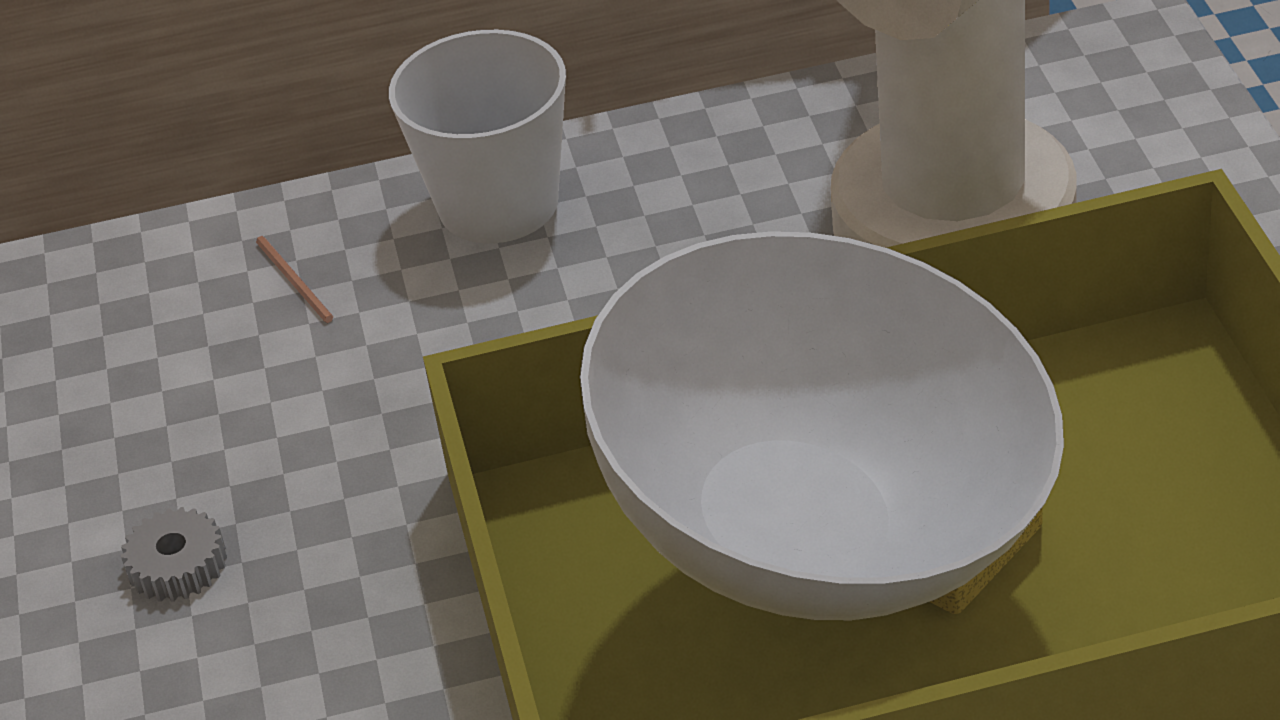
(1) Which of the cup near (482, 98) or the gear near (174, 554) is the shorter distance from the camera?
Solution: the gear
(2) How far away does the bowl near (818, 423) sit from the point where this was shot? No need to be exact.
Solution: 114 cm
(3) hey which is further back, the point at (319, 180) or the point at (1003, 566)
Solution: the point at (319, 180)
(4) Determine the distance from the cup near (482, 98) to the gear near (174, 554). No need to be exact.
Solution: 31 cm
